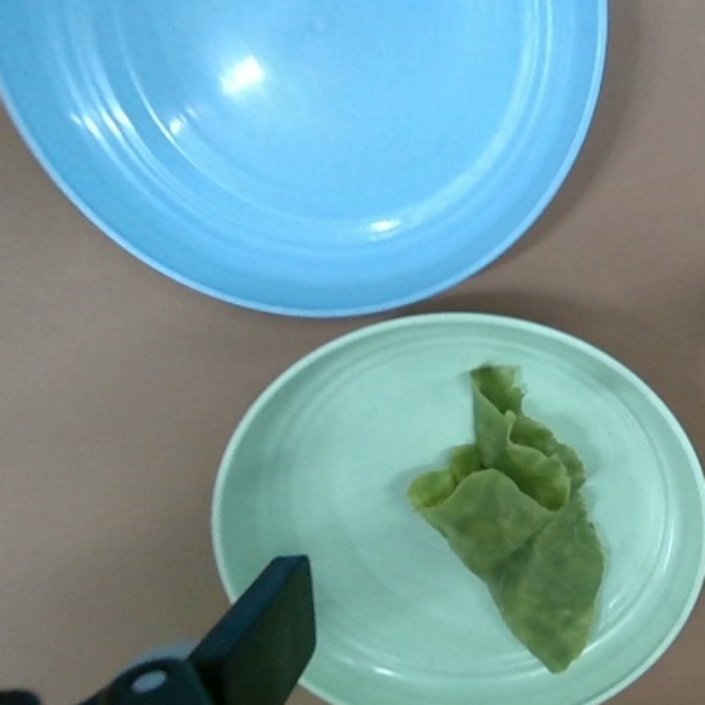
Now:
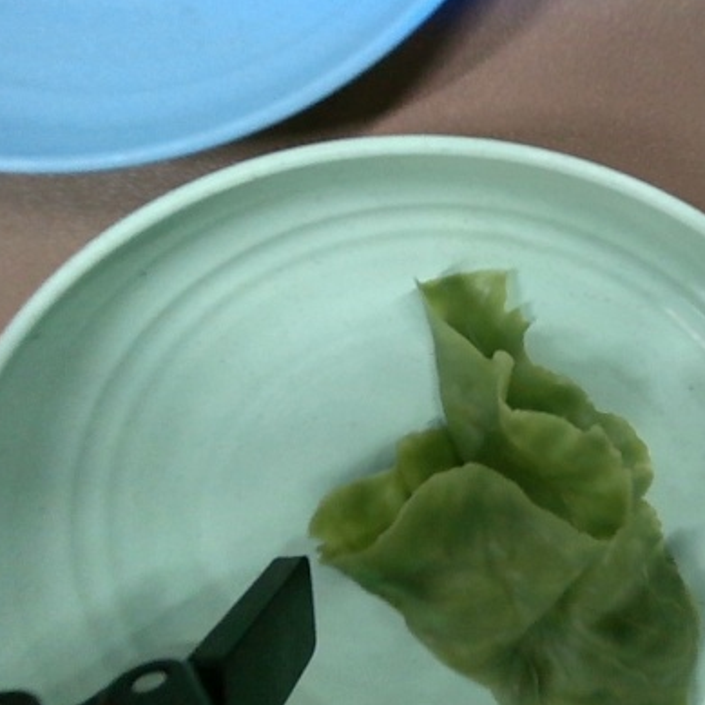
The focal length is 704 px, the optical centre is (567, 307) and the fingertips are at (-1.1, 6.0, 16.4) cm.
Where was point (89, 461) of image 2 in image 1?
[282, 450]
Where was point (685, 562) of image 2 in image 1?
[600, 527]
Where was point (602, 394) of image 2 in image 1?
[561, 433]
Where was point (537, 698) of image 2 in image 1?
[511, 591]
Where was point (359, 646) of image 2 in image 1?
[417, 558]
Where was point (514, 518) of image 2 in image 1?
[509, 497]
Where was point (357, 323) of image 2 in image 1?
[433, 385]
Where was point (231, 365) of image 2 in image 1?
[362, 401]
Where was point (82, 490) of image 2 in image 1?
[277, 466]
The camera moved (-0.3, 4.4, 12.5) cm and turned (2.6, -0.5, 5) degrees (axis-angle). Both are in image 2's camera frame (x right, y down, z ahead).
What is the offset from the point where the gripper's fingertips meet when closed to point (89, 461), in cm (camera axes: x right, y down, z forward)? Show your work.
Match in image 1: (282, 450)
Lens distortion: small
Corrected for the turn = (282, 450) rotated by (-2.6, 0.5, -5) degrees = (301, 507)
Disparity in x = 301 - 89 = 212 px
Pixels from centre = 301 - 567 = -266 px
Depth = (focal length · move right - pixels from centre · move ahead) / disparity = (704 · (-0.3) - (-266) · 12.5) / 212 = (-211.2 - (-3325)) / 212 = 3113.8 / 212 = 14.7 cm
Right of the camera = (x - centre x) · depth / focal length = (89 - 567) · 14.7 / 704 = -10.0 cm
Down from the camera = (y - centre y) · depth / focal length = (461 - 307) · 14.7 / 704 = 3.2 cm
From the fingertips = (right, down, depth) - fingertips = (-10.0, 3.2, 14.7) - (-1.1, 6.0, 16.4) = (-8.9, -2.8, -1.7) cm
Would the fingertips close on that exact spot? no
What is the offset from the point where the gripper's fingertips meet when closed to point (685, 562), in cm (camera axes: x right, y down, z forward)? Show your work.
Match in image 1: (600, 527)
Lens distortion: small
Corrected for the turn = (600, 527) rotated by (-2.6, 0.5, -5) degrees = (627, 559)
Disparity in x = 627 - 685 = -58 px
Pixels from centre = 627 - 567 = 60 px
Depth = (focal length · move right - pixels from centre · move ahead) / disparity = (704 · (-0.3) - 60 · 12.5) / (-58) = (-211.2 - 750) / (-58) = -961.2 / (-58) = 16.6 cm
Right of the camera = (x - centre x) · depth / focal length = (685 - 567) · 16.6 / 704 = 2.8 cm
Down from the camera = (y - centre y) · depth / focal length = (562 - 307) · 16.6 / 704 = 6.0 cm
From the fingertips = (right, down, depth) - fingertips = (2.8, 6.0, 16.6) - (-1.1, 6.0, 16.4) = (3.9, 0.0, 0.2) cm
Would the fingertips close on that exact spot? maybe
